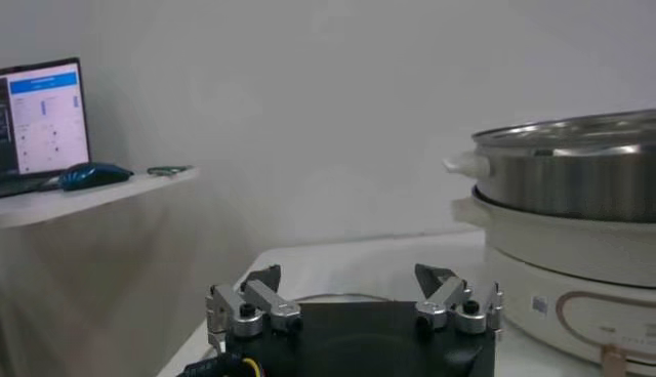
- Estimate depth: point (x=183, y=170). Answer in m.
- 0.628 meters.
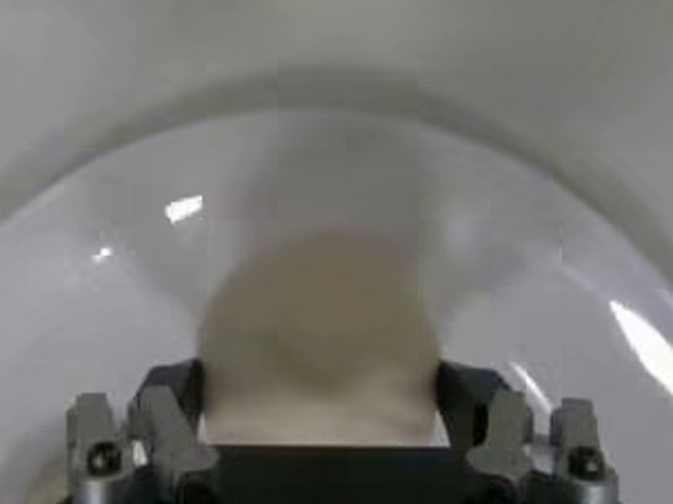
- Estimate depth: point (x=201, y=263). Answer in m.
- 0.254 meters.
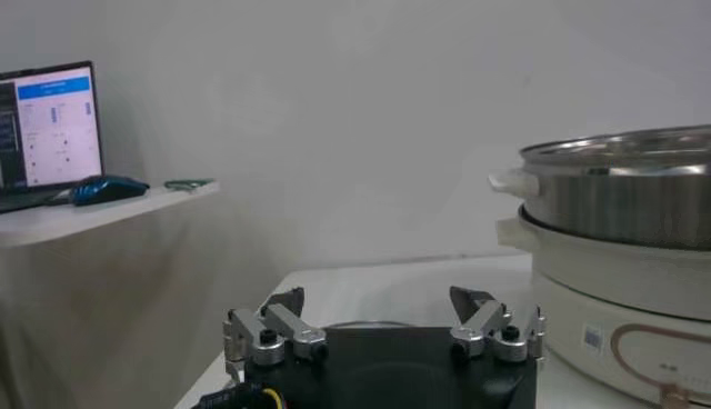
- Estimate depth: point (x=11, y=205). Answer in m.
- 0.592 meters.
